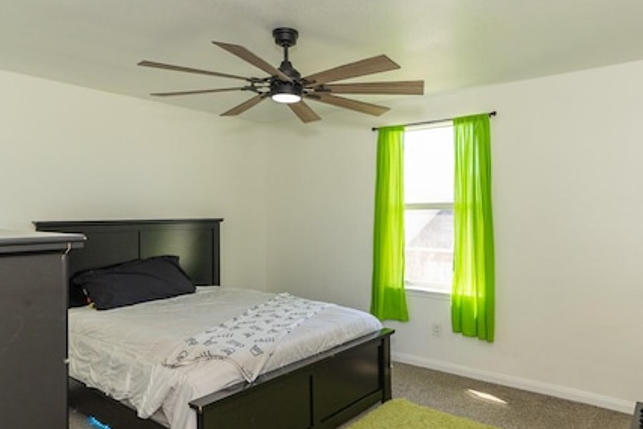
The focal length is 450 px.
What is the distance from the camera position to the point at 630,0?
2.18 meters

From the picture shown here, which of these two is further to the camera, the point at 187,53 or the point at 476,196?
the point at 476,196

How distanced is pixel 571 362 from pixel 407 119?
241 cm

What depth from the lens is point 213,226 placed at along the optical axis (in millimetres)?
4750

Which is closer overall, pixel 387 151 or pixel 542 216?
pixel 542 216

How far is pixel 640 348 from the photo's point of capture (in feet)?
9.67

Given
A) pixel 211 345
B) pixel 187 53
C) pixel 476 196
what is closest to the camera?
pixel 211 345

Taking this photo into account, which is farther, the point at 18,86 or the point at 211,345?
the point at 18,86

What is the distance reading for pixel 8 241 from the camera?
885mm

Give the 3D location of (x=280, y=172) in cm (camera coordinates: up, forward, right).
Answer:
(47, 520, -44)

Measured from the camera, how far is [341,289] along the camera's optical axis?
4.65 meters

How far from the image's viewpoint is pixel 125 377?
2.50m

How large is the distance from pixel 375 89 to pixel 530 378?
256cm

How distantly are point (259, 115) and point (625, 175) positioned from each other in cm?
341

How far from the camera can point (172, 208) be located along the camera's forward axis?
4.56m

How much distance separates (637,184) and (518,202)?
0.81 metres

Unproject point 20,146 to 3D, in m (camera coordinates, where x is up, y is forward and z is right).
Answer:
(0.51, 3.63, -2.27)

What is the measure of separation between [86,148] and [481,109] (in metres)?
3.31

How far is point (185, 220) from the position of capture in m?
4.51

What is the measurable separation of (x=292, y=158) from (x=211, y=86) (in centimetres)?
140

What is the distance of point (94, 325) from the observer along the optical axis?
302 cm

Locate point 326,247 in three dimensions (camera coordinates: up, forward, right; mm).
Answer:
(-355, 4777, 62)

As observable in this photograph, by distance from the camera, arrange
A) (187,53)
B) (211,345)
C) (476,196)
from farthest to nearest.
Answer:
(476,196), (187,53), (211,345)
